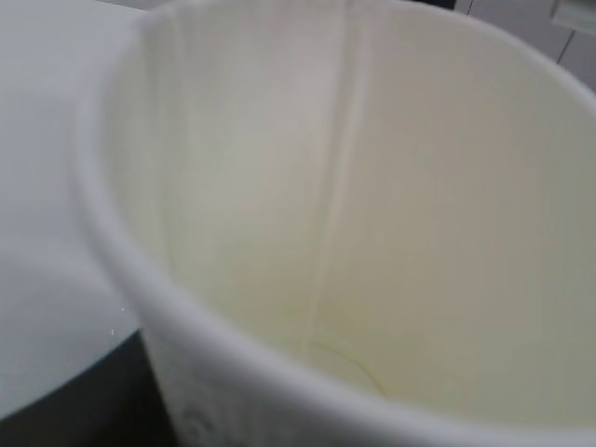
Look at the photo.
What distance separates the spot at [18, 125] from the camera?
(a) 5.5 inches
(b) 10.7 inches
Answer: b
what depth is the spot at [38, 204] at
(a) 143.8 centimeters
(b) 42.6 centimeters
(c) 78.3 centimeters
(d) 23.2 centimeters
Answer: d
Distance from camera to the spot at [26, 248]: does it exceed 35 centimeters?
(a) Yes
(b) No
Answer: b
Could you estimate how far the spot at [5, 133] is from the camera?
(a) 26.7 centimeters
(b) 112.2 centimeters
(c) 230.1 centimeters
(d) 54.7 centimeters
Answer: a
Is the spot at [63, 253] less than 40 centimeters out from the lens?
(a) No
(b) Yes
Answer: b
